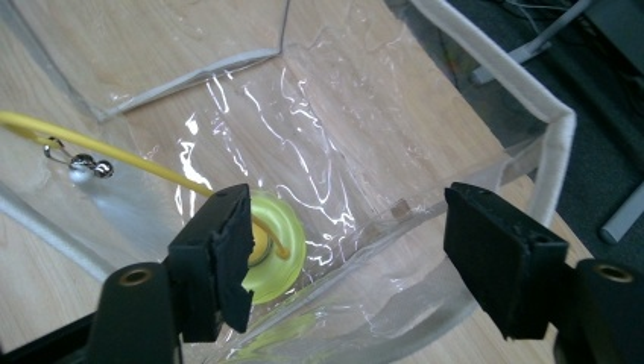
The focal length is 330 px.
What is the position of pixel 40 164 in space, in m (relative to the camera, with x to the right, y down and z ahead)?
(-0.243, -0.015, 0.283)

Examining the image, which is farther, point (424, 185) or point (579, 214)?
point (579, 214)

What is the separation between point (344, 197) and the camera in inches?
13.19

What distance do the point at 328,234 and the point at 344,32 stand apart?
0.25m

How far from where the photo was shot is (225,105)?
335mm

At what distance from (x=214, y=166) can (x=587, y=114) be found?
5.640ft

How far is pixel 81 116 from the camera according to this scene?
0.995 feet

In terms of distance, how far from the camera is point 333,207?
1.081 feet

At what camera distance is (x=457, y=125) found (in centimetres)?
40.2

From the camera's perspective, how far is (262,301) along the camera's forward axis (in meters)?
0.27

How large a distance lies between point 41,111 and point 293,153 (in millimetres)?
234

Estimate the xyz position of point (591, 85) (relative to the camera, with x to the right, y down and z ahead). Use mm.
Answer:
(1242, -442, 1506)

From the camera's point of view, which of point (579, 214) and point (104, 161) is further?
point (579, 214)

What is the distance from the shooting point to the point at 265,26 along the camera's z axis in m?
0.38

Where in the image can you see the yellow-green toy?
(277, 251)

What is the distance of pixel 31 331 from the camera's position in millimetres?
245

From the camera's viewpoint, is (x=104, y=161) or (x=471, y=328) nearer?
(x=104, y=161)

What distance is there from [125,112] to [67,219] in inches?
4.17
